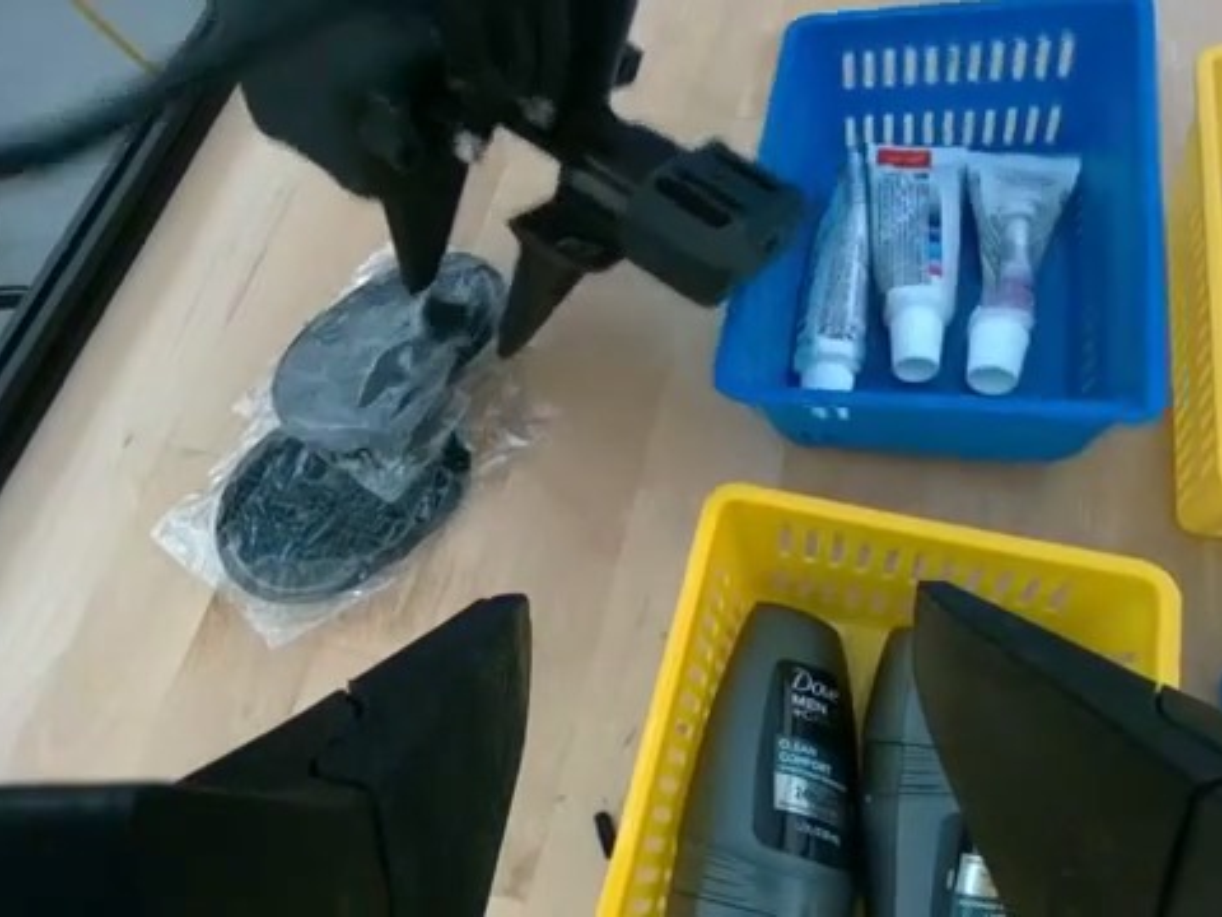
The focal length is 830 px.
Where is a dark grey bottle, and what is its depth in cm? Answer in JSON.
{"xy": [767, 857], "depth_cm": 19.1}
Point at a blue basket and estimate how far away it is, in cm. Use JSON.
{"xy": [1022, 75], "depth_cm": 28.4}
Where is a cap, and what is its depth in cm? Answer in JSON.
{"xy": [999, 332], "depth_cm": 26.2}
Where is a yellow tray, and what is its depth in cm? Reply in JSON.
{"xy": [828, 559], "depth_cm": 22.5}
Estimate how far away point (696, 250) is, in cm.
19.9
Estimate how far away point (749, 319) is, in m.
0.24
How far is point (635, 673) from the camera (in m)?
0.26
